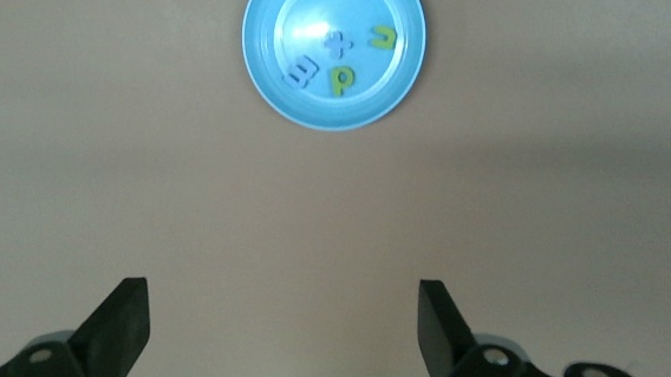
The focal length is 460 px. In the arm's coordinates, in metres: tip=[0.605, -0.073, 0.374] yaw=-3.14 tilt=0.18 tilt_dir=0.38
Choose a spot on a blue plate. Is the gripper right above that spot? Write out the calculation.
Blue plate: pixel (336, 30)
Spot straight below the gripper: (358, 135)
Error right in the image ≈ -0.023 m
Error up in the image ≈ 0.121 m
Image right, in the arm's axes = (cos(yaw), sin(yaw)) = (cos(-3.14), sin(-3.14)) = (-1.000, -0.002)
Image up, in the arm's axes = (-sin(yaw), cos(yaw)) = (0.002, -1.000)
Move = error right × image right + error up × image up = -0.023 × (-1.000, -0.002) + 0.121 × (0.002, -1.000) = (0.023, -0.121) m
Goal = tip + move = (0.605, -0.073) + (0.023, -0.121) = (0.628, -0.194) m
Length of the move = √(0.023² + (-0.121)²) = 0.123 m
Lined up (within 0.02 m)? 0.123 ≥ 0.02, so no
